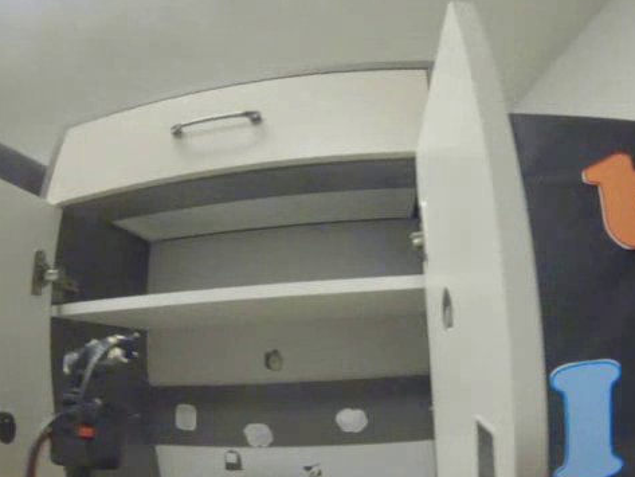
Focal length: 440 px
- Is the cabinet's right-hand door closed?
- No, it's open.
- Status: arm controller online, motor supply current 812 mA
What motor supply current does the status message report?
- The status message reports a motor supply current of 812 mA.
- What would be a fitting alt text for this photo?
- An open white cabinet with a single shelf inside, seen from a low angle.
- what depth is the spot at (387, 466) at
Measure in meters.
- 0.58 metres
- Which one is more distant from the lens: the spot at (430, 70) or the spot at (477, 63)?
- the spot at (430, 70)
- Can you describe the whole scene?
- A white cabinet stands with its doors swung open, showing a shelf and a grey interior with a few pale patches lower down. Above the opening is a white front panel with a metal handle. On the right, orange and blue shapes stand out against a dark surface, and part of a dark device with wires shows at the lower left.
